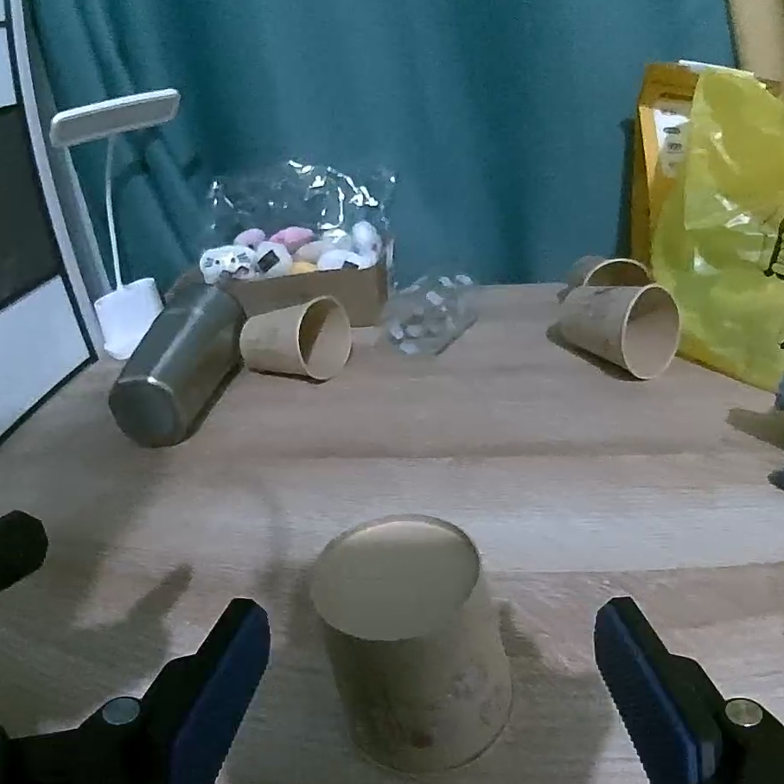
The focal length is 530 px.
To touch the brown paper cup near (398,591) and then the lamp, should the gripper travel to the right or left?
left
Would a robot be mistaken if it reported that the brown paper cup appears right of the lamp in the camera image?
no
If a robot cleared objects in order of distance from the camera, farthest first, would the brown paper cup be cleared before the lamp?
no
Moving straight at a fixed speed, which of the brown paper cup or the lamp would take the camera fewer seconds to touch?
the brown paper cup
